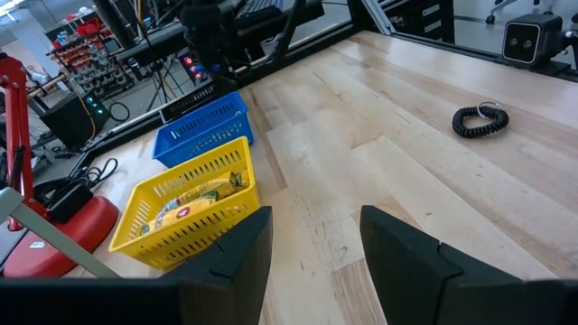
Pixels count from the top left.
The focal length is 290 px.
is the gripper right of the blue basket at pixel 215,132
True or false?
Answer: True
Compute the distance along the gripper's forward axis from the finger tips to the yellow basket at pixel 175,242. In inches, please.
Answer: About 5.8 in
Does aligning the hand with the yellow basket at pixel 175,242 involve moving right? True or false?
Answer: False
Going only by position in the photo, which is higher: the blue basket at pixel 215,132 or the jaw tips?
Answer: The blue basket at pixel 215,132
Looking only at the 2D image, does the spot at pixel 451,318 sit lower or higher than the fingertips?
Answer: Lower
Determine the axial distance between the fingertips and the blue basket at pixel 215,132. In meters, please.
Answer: About 0.314 m
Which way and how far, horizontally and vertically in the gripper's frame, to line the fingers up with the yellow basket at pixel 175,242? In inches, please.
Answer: 4.9 in left and 4.5 in down
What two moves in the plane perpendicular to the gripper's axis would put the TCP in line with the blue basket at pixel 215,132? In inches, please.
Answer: 4.8 in left and 1.7 in down
